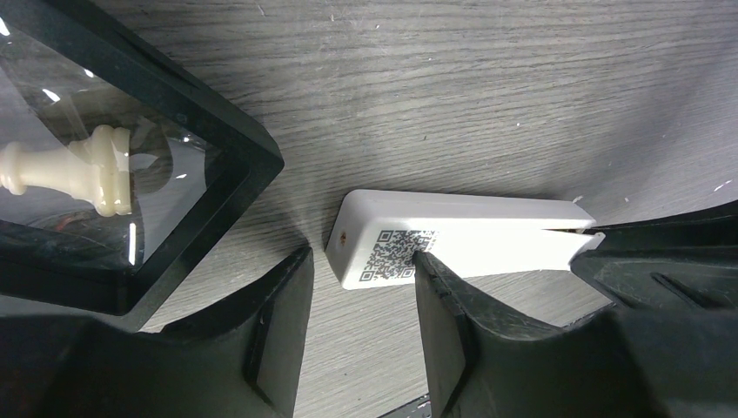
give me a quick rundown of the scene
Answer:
A white block with a QR code on it sits on a grey wood-grain surface, with two dark gripper fingers reaching in from the bottom. On the left is a black-rimmed container with a cream chess piece visible in it. Another black object touches the far end of the white block on the right.
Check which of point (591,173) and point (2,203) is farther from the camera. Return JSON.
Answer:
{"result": "point (591,173)"}
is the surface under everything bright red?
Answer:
No, it's grey.
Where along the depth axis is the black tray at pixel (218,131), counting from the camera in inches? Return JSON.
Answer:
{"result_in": 3.3}
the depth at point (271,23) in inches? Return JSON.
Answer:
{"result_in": 3.7}
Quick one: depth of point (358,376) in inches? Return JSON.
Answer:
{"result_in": 9.4}
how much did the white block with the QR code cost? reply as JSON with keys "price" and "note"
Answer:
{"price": null, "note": "can't tell the price from the photo"}
